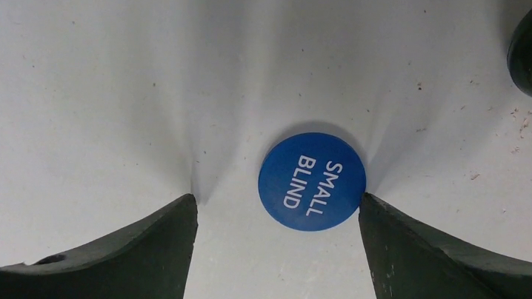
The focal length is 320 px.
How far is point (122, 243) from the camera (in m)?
0.09
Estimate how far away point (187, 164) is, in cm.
14.5
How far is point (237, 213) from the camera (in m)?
0.15
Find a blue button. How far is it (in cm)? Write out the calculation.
Location: (312, 175)
Edge pixels: (258, 181), (365, 181)
Span in the image = 365 − 258 = 107 px
Real span ≈ 4.9 cm
Depth = focal length × real span / span in the image = 320 × 4.9 / 107 = 14.7 cm
